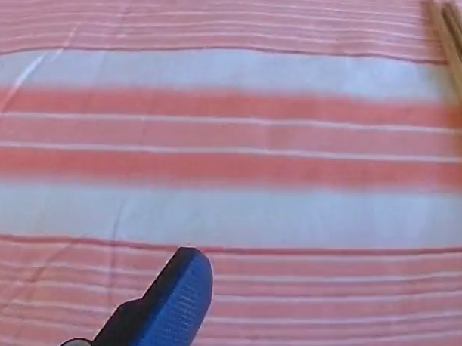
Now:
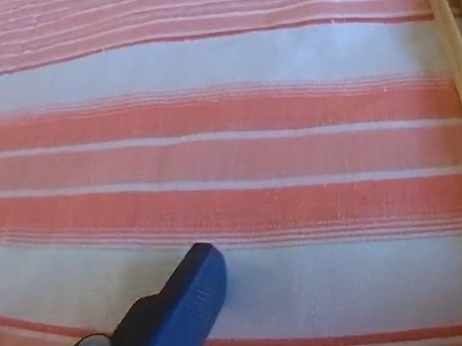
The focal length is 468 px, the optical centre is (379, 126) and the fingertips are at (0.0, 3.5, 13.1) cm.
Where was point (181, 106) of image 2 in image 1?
[280, 101]
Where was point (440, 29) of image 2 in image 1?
[454, 72]
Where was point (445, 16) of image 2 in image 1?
[457, 64]
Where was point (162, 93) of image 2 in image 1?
[265, 89]
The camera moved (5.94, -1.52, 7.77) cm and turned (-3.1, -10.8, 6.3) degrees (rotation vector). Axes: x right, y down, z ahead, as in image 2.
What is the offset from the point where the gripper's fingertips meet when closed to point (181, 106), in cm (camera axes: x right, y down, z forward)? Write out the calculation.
In image 1: (280, 101)
Lens distortion: large, but it has little effect on this depth
With the camera's turn undone = (280, 101) rotated by (3.1, 10.8, -6.3) degrees = (366, 82)
Parallax in x = 366 - 181 = 185 px
Pixels from centre = 366 - 379 = -13 px
Depth = (focal length * move right - pixels from centre * move ahead) / parallax = (468 * 5.94 - (-13) * 7.77) / 185 = (2779.92 - (-101.01)) / 185 = 2880.93 / 185 = 15.6 cm
Right of the camera: about -7.0 cm
Down from the camera: about -0.7 cm
From the fingertips = (right, down, depth) - fingertips = (-7.0, -0.7, 15.6) - (0.0, 3.5, 13.1) = (-7.0, -4.2, 2.5) cm
Between the fingers? no
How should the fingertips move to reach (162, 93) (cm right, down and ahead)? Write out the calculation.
In image 1: (265, 89)
Lens distortion: large, but it has little effect on this depth
With the camera's turn undone = (265, 89) rotated by (3.1, 10.8, -6.3) degrees = (350, 72)
Parallax in x = 350 - 162 = 188 px
Pixels from centre = 350 - 379 = -29 px
Depth = (focal length * move right - pixels from centre * move ahead) / parallax = (468 * 5.94 - (-29) * 7.77) / 188 = (2779.92 - (-225.33)) / 188 = 3005.25 / 188 = 16.0 cm
Right of the camera: about -8.0 cm
Down from the camera: about -1.2 cm
From the fingertips = (right, down, depth) - fingertips = (-8.0, -1.2, 16.0) - (0.0, 3.5, 13.1) = (-8.0, -4.7, 2.9) cm
Between the fingers? no
